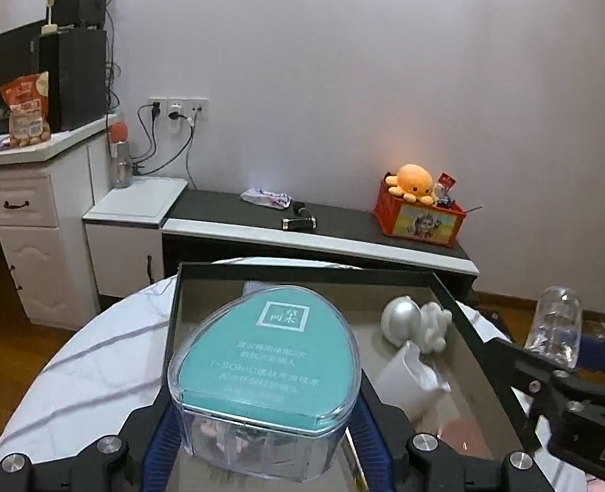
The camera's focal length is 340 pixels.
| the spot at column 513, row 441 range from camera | 21.3 centimeters |
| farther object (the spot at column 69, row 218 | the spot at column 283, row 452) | the spot at column 69, row 218 |
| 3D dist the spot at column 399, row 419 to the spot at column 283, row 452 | 3.3 centimeters |
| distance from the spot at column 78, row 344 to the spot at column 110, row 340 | 3.3 centimeters |
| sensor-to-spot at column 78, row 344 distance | 26.4 centimeters |
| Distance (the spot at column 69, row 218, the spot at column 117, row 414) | 97.4 centimeters |
